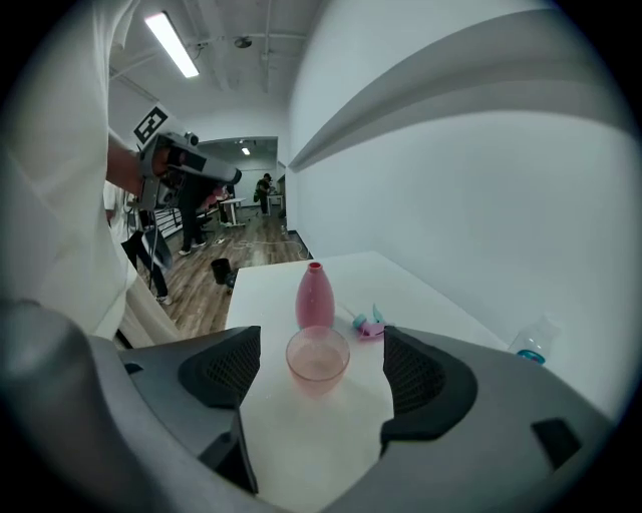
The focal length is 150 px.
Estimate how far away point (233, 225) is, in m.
4.10
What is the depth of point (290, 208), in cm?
342.4
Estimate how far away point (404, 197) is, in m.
0.56
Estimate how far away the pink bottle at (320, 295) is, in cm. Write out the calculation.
Actual size ≈ 6.8 cm
Edge pixels: (297, 295), (333, 295)
Size in the image = 333 − 297 = 36 px
Depth = focal length × actual size / size in the image = 150 × 6.8 / 36 = 28.3 cm
